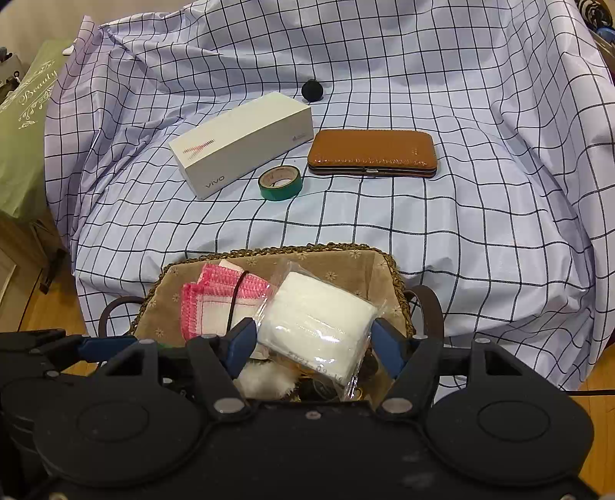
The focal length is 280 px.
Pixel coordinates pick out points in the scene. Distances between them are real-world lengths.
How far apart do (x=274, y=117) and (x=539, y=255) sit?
345 millimetres

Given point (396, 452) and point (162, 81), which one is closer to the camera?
point (396, 452)

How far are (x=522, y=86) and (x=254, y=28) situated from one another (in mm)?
467

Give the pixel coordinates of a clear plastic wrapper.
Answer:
(315,319)

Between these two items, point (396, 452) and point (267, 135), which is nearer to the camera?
point (396, 452)

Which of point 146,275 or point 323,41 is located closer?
point 146,275

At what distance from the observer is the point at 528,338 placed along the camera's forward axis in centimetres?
25.7

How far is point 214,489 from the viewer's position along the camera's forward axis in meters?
0.033

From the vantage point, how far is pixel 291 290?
0.484 feet

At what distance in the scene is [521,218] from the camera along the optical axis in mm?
247

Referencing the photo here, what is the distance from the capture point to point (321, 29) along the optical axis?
393 mm

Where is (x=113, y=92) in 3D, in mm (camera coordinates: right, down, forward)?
(-386, -306, 380)

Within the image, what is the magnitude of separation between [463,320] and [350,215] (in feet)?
0.490

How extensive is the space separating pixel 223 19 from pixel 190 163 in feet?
1.115

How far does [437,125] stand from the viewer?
368mm

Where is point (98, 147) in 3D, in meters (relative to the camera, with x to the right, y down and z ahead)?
(-0.389, -0.190, 0.380)

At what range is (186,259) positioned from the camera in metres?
0.286

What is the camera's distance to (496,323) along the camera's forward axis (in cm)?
22.8
